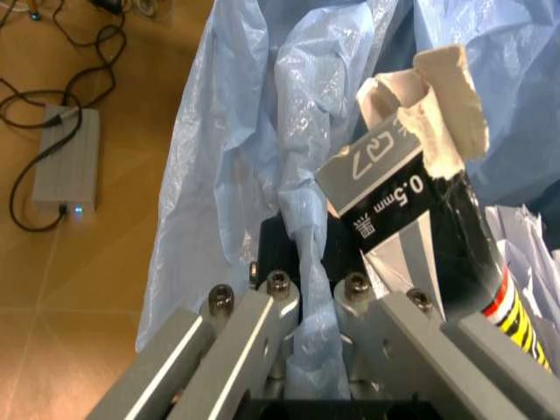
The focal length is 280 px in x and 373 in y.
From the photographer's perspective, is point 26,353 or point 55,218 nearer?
point 26,353

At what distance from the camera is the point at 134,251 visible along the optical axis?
2.618ft

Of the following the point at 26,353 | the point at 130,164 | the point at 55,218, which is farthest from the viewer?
the point at 130,164

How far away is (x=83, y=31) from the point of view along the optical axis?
1.005m

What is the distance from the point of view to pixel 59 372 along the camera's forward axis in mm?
643

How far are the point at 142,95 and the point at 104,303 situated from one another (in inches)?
21.89

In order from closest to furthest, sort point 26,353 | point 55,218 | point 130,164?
point 26,353
point 55,218
point 130,164

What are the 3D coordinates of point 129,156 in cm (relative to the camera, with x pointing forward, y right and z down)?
(89.9, -46.5, -13.2)

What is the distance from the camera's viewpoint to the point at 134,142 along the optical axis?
3.030 feet

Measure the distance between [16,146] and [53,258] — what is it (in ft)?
0.924

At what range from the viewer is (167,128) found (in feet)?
3.251

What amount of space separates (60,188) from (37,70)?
363mm

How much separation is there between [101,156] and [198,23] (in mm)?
649

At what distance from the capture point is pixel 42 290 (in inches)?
27.04

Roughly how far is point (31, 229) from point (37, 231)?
0.012 meters

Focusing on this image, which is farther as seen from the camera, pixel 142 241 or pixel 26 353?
pixel 142 241

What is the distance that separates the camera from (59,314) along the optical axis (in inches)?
26.86

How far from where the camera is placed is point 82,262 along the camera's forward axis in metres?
0.740

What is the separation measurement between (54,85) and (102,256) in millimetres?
472

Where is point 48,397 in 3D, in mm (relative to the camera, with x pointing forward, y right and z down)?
(620, -500, 307)

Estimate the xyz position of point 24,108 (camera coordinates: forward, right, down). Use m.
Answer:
(0.830, -0.741, -0.228)

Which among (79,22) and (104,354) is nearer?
(104,354)

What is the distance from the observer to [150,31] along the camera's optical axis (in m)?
1.122
